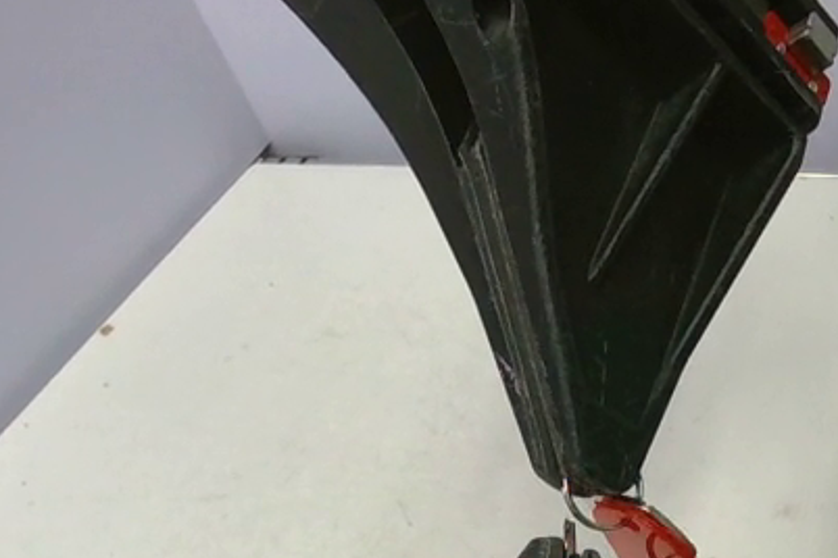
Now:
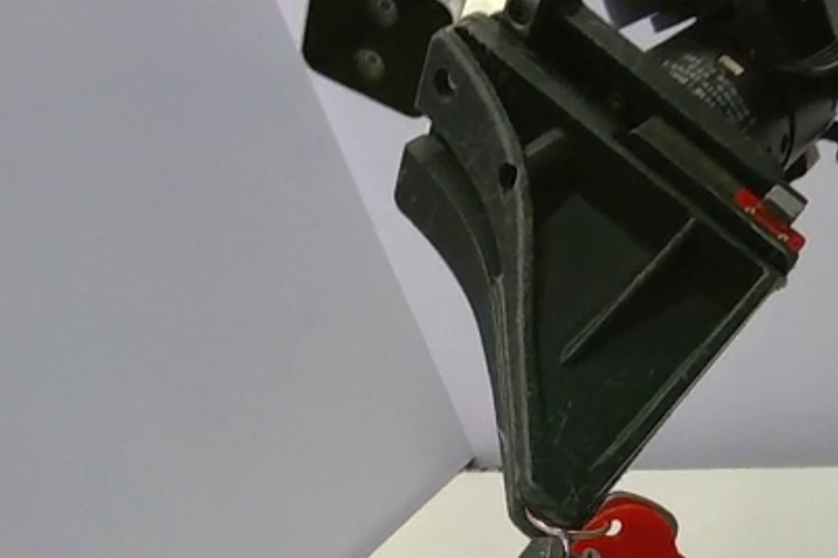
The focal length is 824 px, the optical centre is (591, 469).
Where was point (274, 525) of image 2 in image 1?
[24, 233]
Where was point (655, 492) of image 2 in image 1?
hidden
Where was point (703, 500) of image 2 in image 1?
hidden
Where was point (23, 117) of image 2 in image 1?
out of view
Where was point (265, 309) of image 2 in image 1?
out of view
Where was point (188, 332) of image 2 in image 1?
out of view
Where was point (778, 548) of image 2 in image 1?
hidden
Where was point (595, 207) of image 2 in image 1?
moved
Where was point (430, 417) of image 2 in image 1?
[207, 91]
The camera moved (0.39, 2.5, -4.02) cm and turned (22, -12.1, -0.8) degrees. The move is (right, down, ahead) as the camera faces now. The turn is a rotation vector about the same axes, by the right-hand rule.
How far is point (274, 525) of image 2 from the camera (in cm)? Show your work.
Same point in image 1: (24, 233)
Lens distortion: too large to triangulate
Depth ~ 83.9 cm
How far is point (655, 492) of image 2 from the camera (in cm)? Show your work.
Same point in image 1: hidden, so can't triangulate
Depth ~ 84.5 cm
